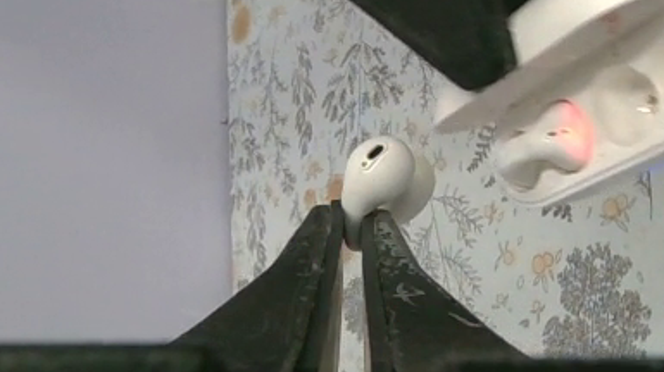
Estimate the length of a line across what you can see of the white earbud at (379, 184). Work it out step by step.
Real span ≈ 1.8 cm
Edges: (342, 204), (425, 161)
Apparent span = √((425 - 342)² + (204 - 161)²) = 93 px
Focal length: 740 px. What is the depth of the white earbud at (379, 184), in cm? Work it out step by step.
Distance from the camera = focal length · real span / apparent span = 740 · 1.8 / 93 = 14.3 cm
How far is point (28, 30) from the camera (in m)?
0.67
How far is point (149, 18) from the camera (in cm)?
75.5
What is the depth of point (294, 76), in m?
0.69
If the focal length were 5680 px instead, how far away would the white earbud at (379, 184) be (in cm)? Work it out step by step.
Distance from the camera = focal length · real span / apparent span = 5680 · 1.8 / 93 = 109.9 cm
